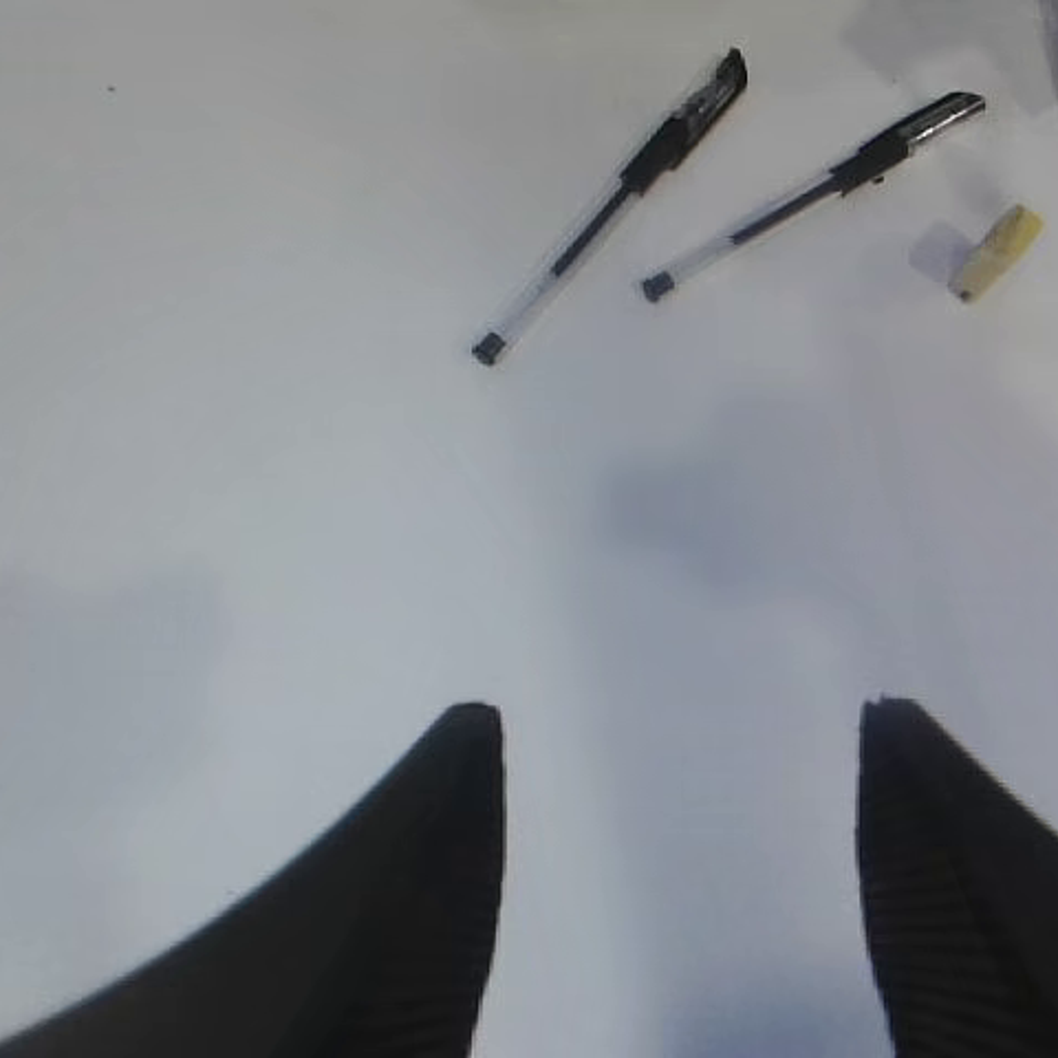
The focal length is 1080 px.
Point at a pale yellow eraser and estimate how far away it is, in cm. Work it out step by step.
Location: (1012, 236)
Edges: (955, 294), (1034, 214)
Size in pixels = sqrt((1034 - 955)^2 + (294 - 214)^2) = 112 px
True size ≈ 3.8 cm
Distance from the camera = focal length * true size / size in pixels = 1080 * 3.8 / 112 = 36.6 cm
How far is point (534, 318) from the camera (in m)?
0.37
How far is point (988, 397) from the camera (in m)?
0.39
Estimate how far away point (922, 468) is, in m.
0.38
